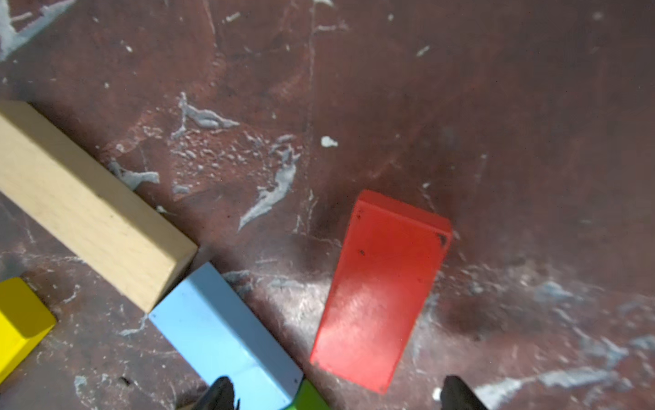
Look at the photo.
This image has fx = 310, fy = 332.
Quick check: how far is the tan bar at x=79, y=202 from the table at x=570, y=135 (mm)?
The distance is about 166 mm.
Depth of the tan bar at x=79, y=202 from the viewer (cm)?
That's 11.8 cm.
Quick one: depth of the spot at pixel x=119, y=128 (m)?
0.123 m, roughly.
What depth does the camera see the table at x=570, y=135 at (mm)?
I'd estimate 86 mm.
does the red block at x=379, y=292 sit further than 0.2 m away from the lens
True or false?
false
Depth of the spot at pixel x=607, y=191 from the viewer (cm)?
The spot at pixel x=607, y=191 sits about 8.7 cm away.
